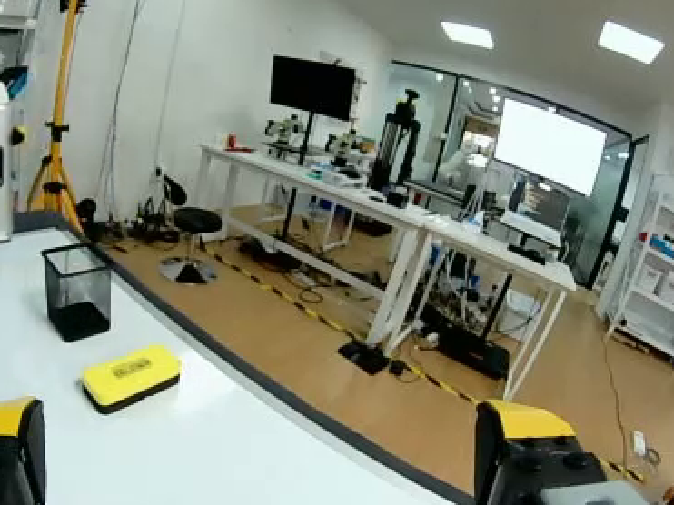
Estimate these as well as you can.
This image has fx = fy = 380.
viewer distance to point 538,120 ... 6 feet
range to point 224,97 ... 10 feet
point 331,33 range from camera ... 13 feet
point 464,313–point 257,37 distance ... 10 feet
